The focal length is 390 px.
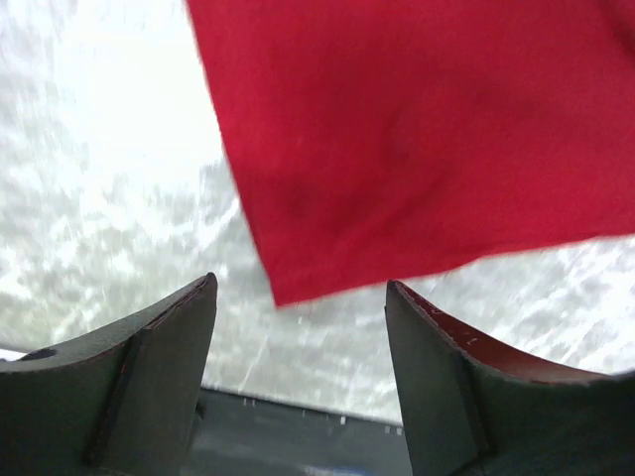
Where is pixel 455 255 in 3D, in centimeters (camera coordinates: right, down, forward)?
(8.4, 0.9, 23.4)

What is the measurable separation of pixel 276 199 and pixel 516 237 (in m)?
0.144

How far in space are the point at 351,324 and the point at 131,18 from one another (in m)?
0.208

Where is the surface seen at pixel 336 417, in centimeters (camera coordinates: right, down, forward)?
(1.7, 14.2, 30.9)

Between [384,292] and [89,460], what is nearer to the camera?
[89,460]

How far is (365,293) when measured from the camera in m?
0.249

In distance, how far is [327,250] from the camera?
9.03 inches

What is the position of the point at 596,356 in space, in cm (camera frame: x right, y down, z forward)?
(21.3, 8.8, 29.2)

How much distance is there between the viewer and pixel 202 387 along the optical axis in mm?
284

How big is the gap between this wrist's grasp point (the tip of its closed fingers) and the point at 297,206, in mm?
75

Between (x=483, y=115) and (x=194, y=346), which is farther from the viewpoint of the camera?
(x=483, y=115)

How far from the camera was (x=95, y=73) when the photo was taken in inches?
6.98

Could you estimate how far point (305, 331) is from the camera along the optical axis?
0.263 m

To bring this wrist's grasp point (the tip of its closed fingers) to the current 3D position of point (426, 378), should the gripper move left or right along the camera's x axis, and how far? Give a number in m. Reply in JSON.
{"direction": "right", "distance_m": 0.033}

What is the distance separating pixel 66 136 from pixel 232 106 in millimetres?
84

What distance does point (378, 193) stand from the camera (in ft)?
0.702

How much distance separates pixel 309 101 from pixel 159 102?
7.2 centimetres

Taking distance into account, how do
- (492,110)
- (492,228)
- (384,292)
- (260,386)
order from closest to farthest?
(492,110)
(492,228)
(384,292)
(260,386)

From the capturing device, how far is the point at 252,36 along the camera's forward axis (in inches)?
6.81

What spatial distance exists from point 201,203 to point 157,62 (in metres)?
0.072

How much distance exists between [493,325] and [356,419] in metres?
0.132

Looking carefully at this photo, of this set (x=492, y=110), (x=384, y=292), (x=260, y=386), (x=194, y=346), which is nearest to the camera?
(x=194, y=346)

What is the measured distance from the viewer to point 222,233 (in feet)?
0.728

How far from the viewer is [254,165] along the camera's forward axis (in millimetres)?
202

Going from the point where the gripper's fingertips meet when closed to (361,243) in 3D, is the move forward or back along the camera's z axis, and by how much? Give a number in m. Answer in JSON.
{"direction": "forward", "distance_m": 0.079}

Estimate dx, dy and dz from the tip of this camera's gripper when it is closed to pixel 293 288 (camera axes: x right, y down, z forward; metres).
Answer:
(-0.008, 0.012, 0.092)

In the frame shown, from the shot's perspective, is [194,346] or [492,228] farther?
[492,228]
